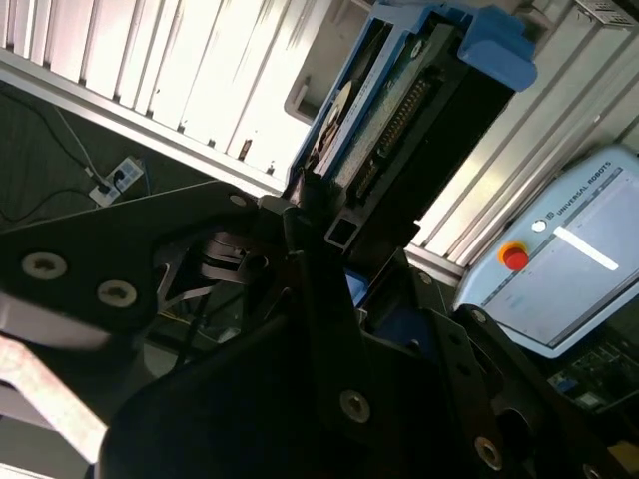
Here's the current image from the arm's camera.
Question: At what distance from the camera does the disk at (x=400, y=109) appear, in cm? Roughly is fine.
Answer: The camera is 11 cm from the disk at (x=400, y=109).

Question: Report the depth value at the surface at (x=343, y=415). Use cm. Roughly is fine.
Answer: 6 cm or so.

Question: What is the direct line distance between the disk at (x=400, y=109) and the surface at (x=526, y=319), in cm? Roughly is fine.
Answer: Straight line: 59 cm.

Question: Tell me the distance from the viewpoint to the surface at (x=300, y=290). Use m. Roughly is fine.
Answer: Close to 0.09 m.

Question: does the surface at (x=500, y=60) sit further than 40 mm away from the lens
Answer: yes

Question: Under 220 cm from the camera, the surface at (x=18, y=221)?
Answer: yes

